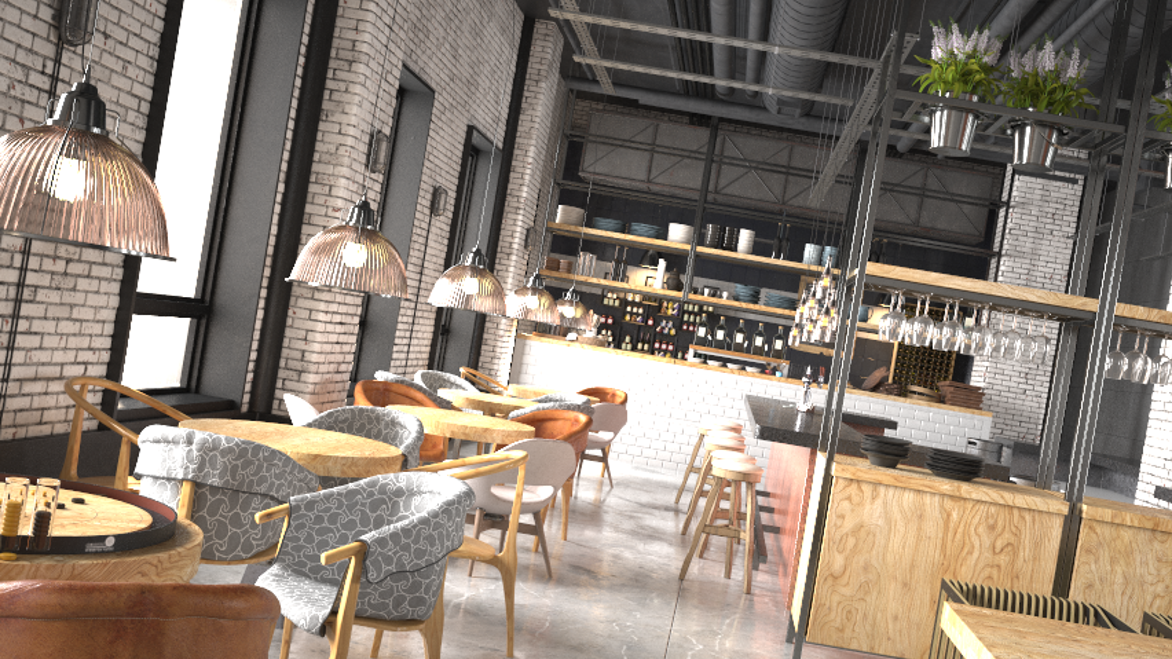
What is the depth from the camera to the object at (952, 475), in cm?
620.2
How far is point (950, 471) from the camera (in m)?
6.180
